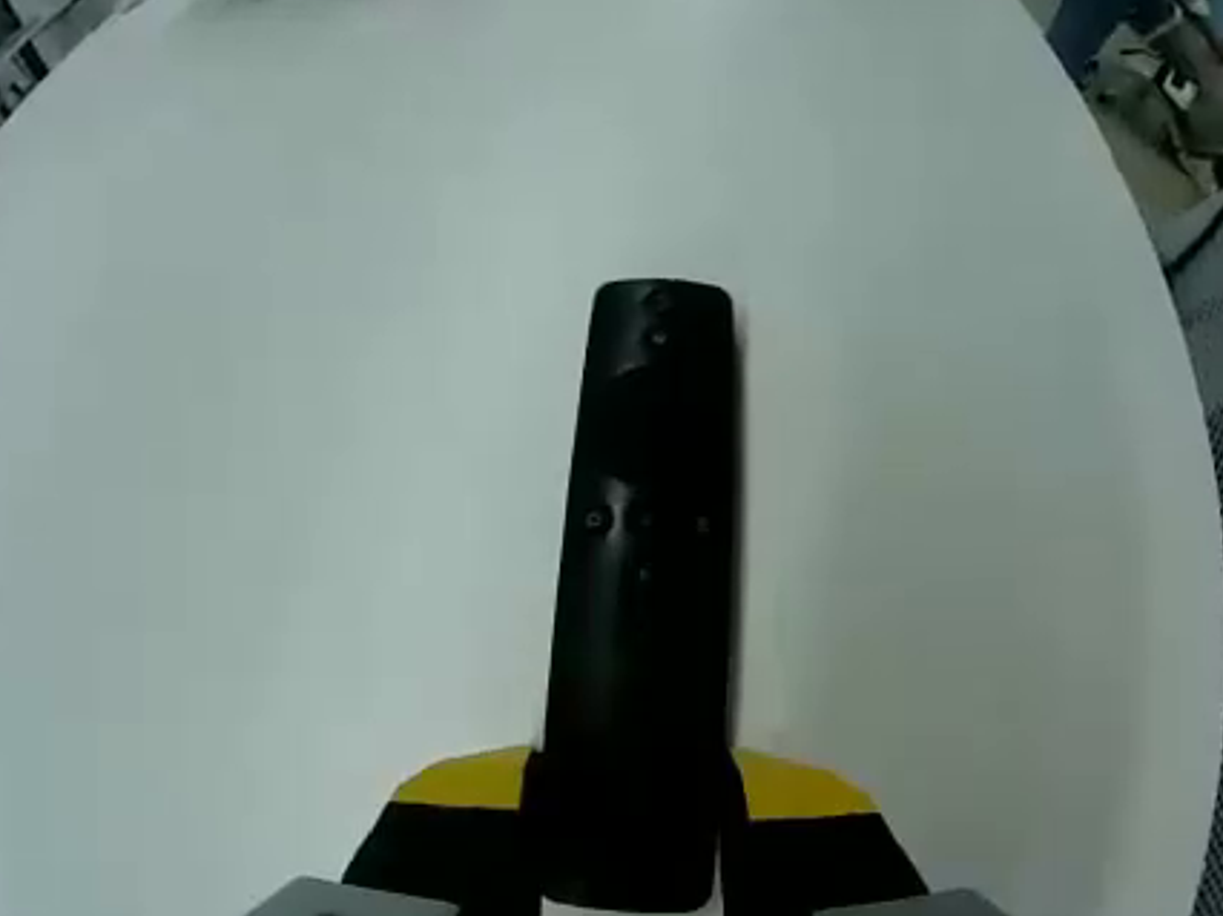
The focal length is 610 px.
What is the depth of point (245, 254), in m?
0.18
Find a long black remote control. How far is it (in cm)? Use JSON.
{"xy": [627, 773], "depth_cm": 10.3}
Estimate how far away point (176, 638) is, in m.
0.13
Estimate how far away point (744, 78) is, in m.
0.21
